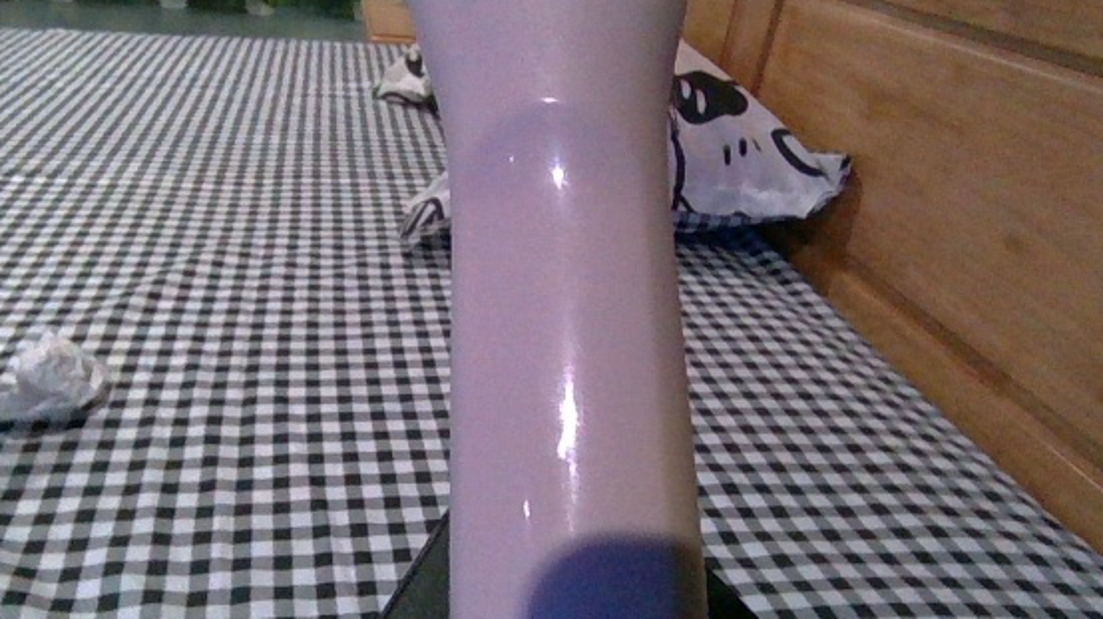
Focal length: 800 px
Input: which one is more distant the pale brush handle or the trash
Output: Looks like the trash.
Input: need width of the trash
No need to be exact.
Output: I'd put it at 2 inches.
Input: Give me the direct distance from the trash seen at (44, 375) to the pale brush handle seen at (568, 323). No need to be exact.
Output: It comes to 20 inches.
